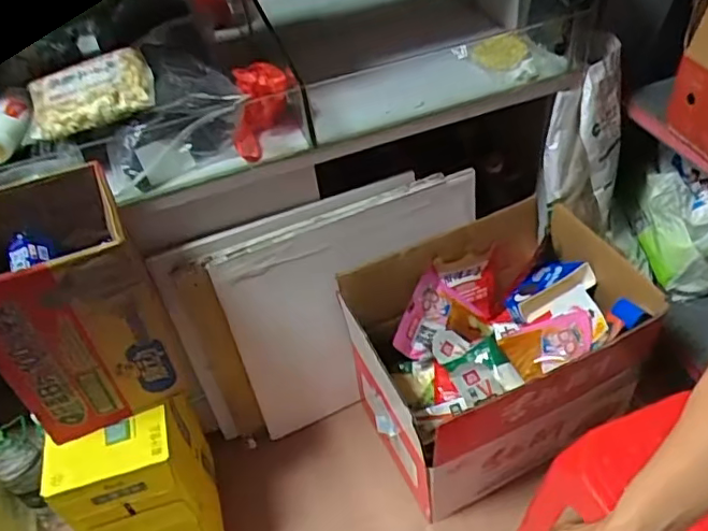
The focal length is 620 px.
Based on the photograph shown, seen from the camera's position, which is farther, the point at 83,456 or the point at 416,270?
the point at 416,270

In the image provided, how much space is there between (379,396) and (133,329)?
0.548 m

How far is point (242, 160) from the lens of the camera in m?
1.102

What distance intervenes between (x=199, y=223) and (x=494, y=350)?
649 millimetres

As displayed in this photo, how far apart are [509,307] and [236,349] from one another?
0.609 metres

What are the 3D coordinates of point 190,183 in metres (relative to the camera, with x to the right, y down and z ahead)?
(-0.286, -0.144, 1.091)

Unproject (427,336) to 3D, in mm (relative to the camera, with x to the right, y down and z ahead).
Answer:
(157, 153, 1315)

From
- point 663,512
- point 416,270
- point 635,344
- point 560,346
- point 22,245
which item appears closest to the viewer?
point 663,512

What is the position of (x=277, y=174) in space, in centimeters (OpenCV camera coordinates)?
(-13.8, -16.5, 112.4)

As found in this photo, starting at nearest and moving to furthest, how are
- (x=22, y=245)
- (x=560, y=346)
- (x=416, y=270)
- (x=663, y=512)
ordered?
1. (x=663, y=512)
2. (x=22, y=245)
3. (x=560, y=346)
4. (x=416, y=270)

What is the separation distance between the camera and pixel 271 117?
1.127 meters

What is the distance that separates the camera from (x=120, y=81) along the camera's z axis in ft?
3.486

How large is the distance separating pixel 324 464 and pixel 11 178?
870 millimetres

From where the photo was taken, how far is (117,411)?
1.039m

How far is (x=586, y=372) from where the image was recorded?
1.099 m

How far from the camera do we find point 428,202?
4.133 ft

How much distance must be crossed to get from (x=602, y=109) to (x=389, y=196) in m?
0.481

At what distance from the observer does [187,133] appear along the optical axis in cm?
106.9

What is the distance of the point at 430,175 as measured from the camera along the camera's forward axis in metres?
1.260

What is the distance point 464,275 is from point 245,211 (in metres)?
0.521

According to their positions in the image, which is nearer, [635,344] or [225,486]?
[635,344]

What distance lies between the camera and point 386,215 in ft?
4.071
